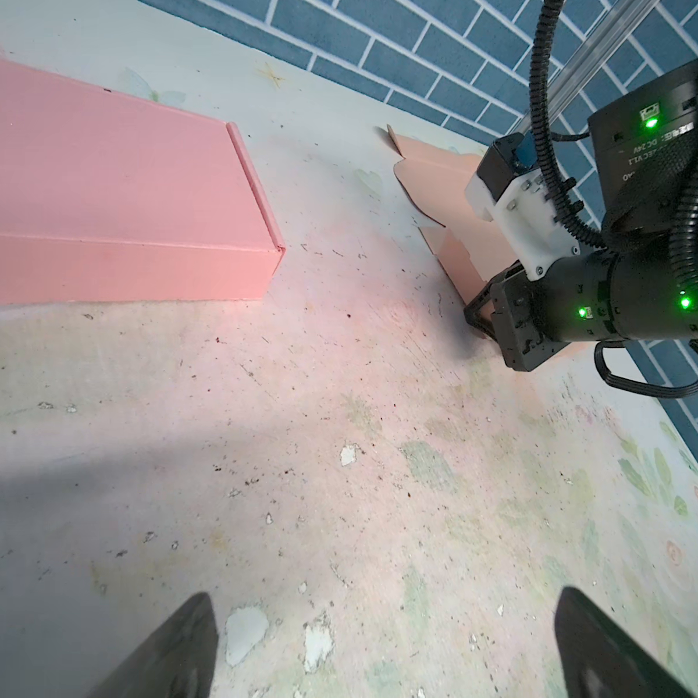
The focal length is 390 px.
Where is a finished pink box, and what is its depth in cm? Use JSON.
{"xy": [61, 190], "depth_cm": 17.6}
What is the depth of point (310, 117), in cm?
40.2
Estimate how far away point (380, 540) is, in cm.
23.2
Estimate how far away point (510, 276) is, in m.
0.280
